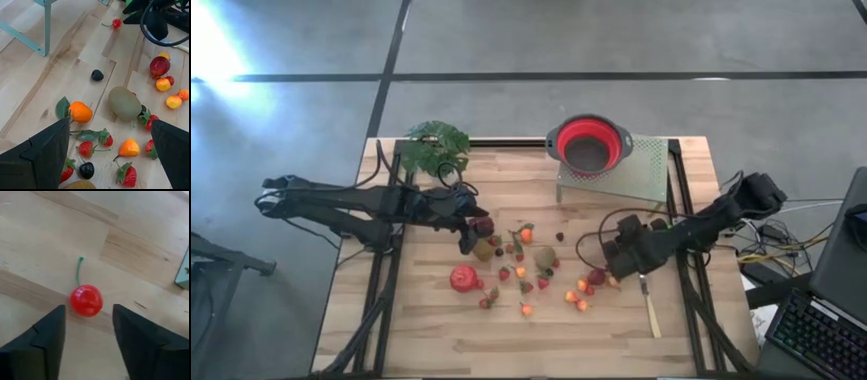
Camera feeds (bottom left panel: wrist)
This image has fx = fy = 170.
Query: How far is it, along the gripper's heading, from the fingertips to the shiny red cherry at column 86, row 300 in centimetres?
Result: 2.3cm
Query: How big is the sideways gap from the hand to the shiny red cherry at column 86, row 300, and which way in centimetres?
Result: Left: 0.3cm
